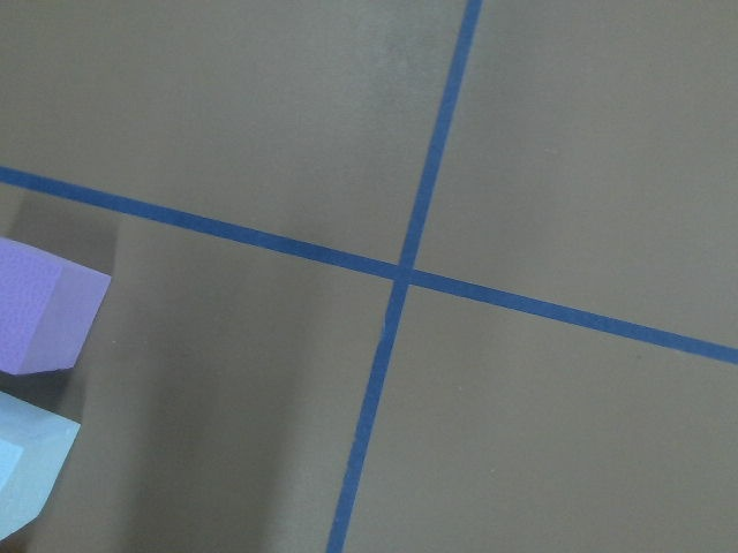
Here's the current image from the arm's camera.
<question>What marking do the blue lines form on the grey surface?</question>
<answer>A cross</answer>
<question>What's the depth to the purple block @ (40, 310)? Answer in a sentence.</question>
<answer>The purple block @ (40, 310) is at a depth of 26.1 centimeters.</answer>
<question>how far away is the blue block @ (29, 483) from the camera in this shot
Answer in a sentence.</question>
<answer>From the lens, the blue block @ (29, 483) is about 27.4 centimeters away.</answer>
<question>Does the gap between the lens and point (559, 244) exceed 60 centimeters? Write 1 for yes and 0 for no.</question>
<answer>0</answer>
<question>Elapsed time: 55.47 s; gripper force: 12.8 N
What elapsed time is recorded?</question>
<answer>The recorded elapsed time is 55.47 s.</answer>
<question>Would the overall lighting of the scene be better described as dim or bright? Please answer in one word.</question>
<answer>Dim</answer>
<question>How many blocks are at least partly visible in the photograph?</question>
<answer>Two blocks</answer>
